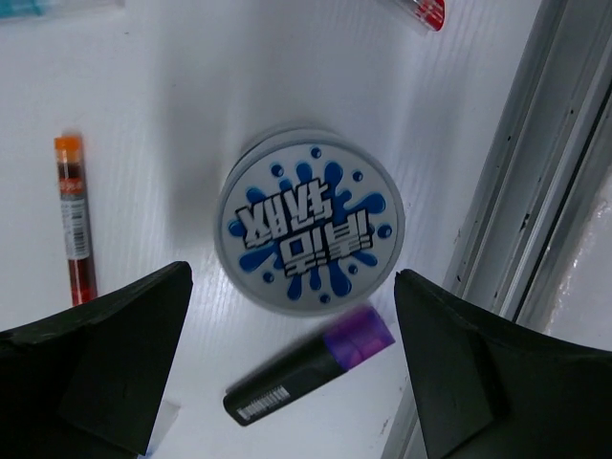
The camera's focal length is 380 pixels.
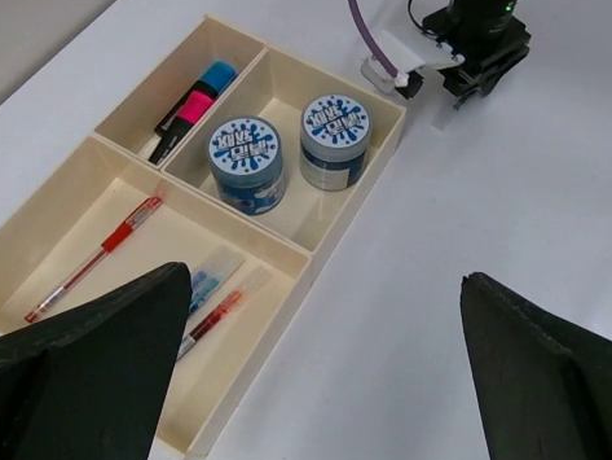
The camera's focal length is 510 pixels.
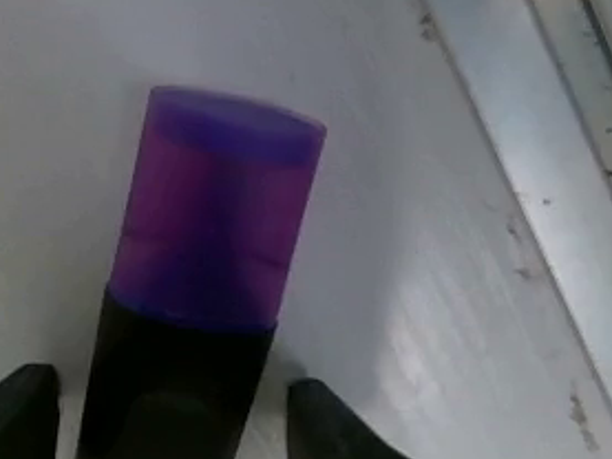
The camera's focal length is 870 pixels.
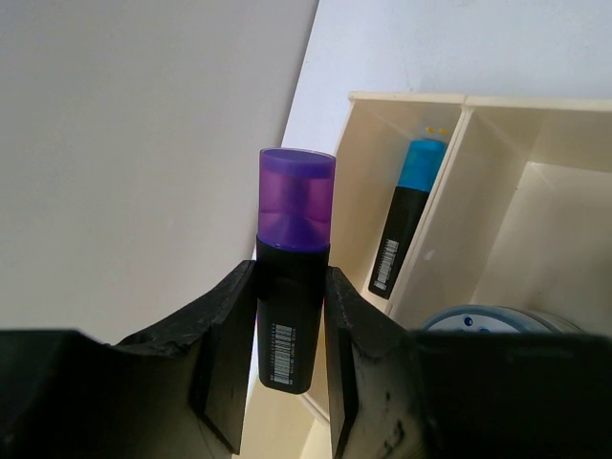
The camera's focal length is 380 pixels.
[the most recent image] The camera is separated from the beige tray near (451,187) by 17 centimeters.
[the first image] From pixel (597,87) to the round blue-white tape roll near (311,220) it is 17 centimeters.
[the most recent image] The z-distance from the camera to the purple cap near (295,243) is 13 centimeters.
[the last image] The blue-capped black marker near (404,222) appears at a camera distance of 24 centimeters.
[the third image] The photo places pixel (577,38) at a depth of 14 centimeters.
